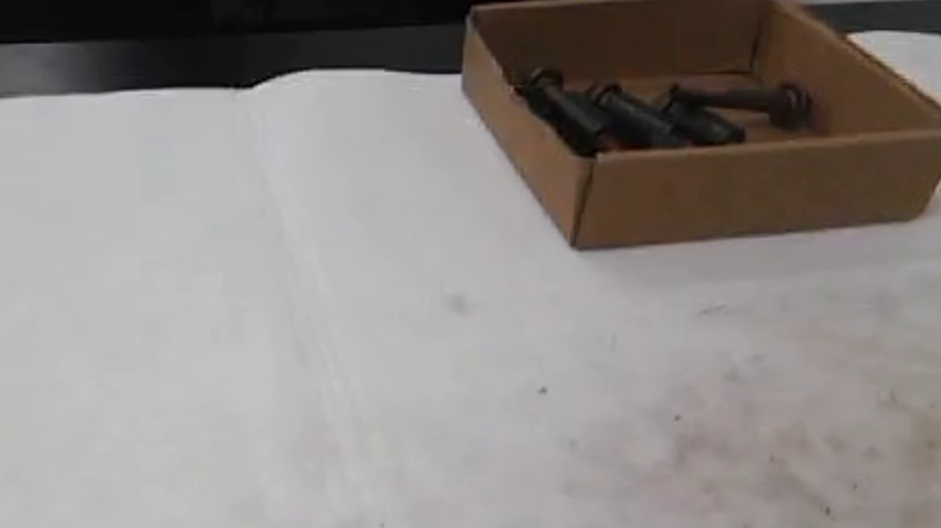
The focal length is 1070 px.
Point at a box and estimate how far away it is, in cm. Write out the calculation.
Location: (874, 153)
Endpoints: (490, 129), (930, 100)
Apparent size = sqrt((930 - 490)^2 + (129 - 100)^2) = 441 px
Real size ≈ 17.9 cm
Depth = focal length * real size / apparent size = 1070 * 17.9 / 441 = 43.4 cm
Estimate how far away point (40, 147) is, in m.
0.472
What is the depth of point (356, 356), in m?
0.363
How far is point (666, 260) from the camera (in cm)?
41.7
